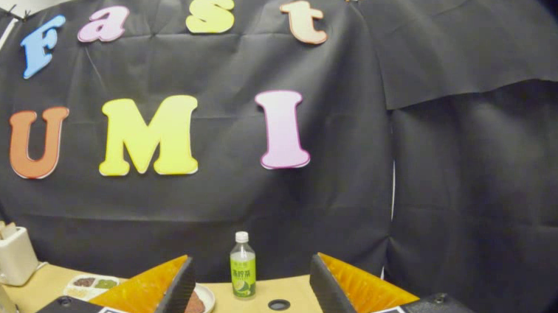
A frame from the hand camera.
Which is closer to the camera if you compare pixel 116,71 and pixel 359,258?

pixel 116,71

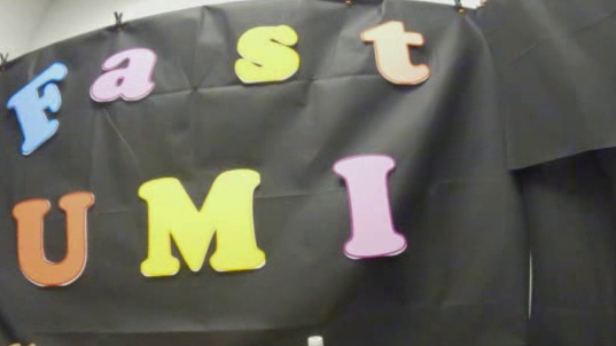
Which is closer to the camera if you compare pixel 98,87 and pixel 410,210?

pixel 410,210

